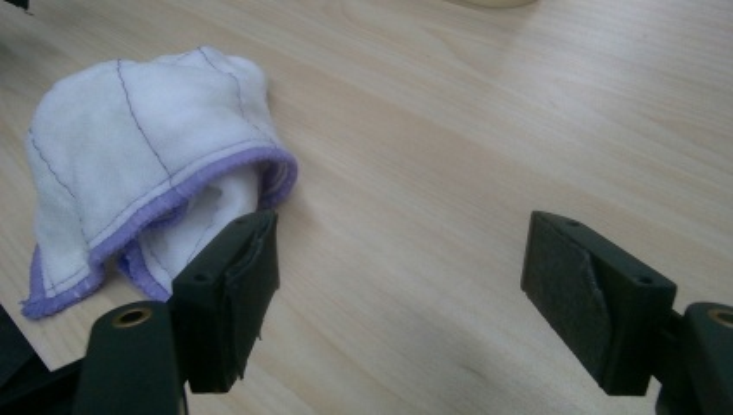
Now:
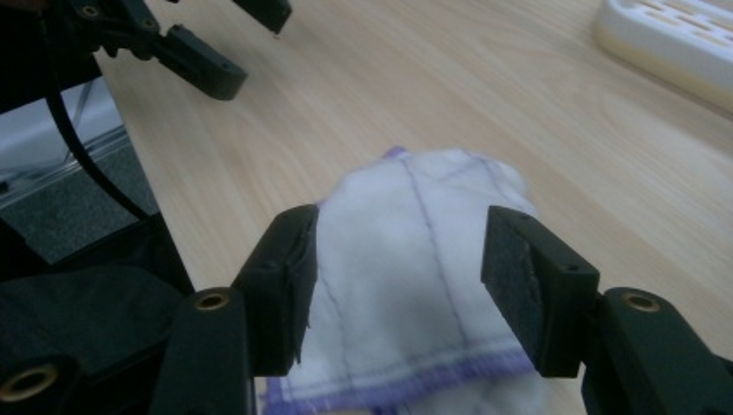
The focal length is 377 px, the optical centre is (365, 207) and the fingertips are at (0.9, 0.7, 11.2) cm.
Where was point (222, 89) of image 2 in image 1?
out of view
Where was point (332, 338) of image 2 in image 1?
[75, 221]
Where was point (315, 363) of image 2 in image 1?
[73, 255]
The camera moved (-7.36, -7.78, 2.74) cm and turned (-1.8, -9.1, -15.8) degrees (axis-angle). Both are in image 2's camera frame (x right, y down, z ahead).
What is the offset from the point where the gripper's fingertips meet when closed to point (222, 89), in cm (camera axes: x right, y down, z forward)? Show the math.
Match in image 1: out of view, so can't triangulate
Estimated depth ≈ 18.2 cm
Right of the camera = (x − centre x) × depth / focal length = (222 − 365) × 18.2 / 377 = -6.9 cm
Down from the camera = (y − centre y) × depth / focal length = (89 − 207) × 18.2 / 377 = -5.7 cm
Offset = (right, down, depth) − fingertips = (-6.9, -5.7, 18.2) − (0.9, 0.7, 11.2) = (-7.8, -6.4, 7.0) cm
If I closed now, would that point be between the fingertips? no
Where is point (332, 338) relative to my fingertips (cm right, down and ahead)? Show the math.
Match in image 1: (75, 221)
Lens distortion: small
Without the rotation = (75, 221) rotated by (1.8, 9.1, 15.8) degrees = (167, 144)
Disparity in y = 144 − 338 = -194 px
Pixels from centre = 144 − 207 = -63 px
Depth = (focal length × move down − pixels from centre × move ahead) / disparity = (377 × (-7.78) − (-63) × 2.74) / (-194) = (-2933.06 − (-172.62)) / (-194) = -2760.44 / (-194) = 14.2 cm
Right of the camera = (x − centre x) × depth / focal length = (332 − 365) × 14.2 / 377 = -1.2 cm
Down from the camera = (y − centre y) × depth / focal length = (338 − 207) × 14.2 / 377 = 4.9 cm
Offset = (right, down, depth) − fingertips = (-1.2, 4.9, 14.2) − (0.9, 0.7, 11.2) = (-2.1, 4.2, 3.0) cm
If I closed now, would that point be between the fingertips? no
